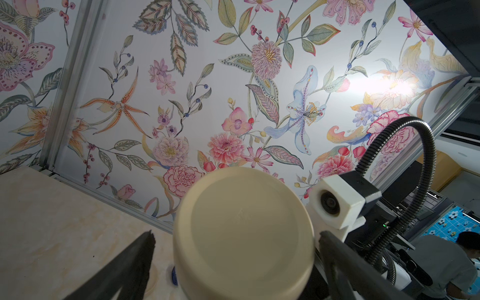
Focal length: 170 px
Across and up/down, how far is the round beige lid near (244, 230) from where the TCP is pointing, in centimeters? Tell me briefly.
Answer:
0.3 cm to the right and 0.9 cm up should do it.
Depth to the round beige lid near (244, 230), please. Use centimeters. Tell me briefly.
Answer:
The camera is 9.0 cm from the round beige lid near (244, 230).
